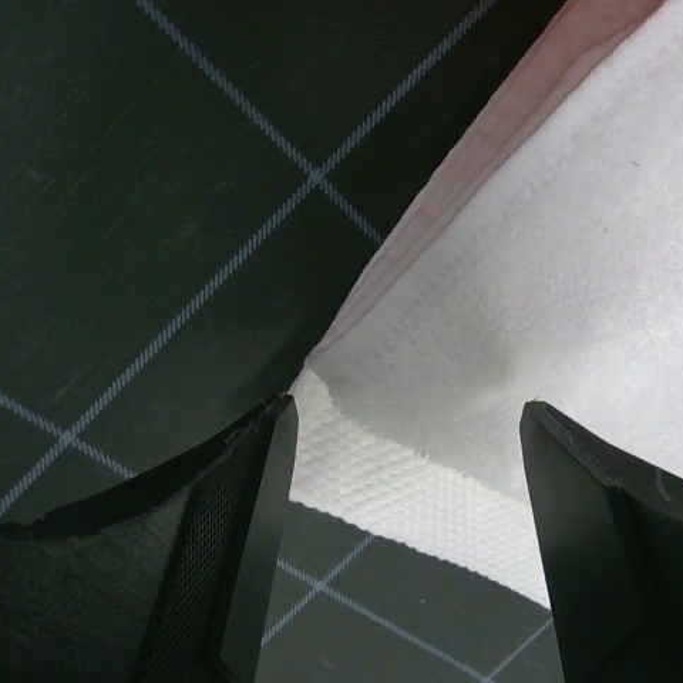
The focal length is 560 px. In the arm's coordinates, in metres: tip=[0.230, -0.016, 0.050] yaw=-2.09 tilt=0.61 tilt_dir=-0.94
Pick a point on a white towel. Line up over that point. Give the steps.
White towel: at (658, 273)
Where the gripper would land: (387, 379)
Gap right in the picture ~ 0.087 m
Gap up in the picture ~ 0.030 m
Picture right, in the arm's axes = (cos(yaw), sin(yaw)) = (cos(-2.09), sin(-2.09)) = (-0.496, -0.868)
Picture up, in the arm's axes = (-sin(yaw), cos(yaw)) = (0.868, -0.496)
Move = gap right * picture right + gap up * picture up = 0.087 * (-0.496, -0.868) + 0.030 * (0.868, -0.496) = (-0.017, -0.090) m
Target = tip + move = (0.230, -0.016) + (-0.017, -0.090) = (0.213, -0.106) m
Distance to move = sqrt((-0.017)**2 + (-0.090)**2) = 0.092 m
Lined up before the move (within 0.02 m)? 0.092 >= 0.02, so no
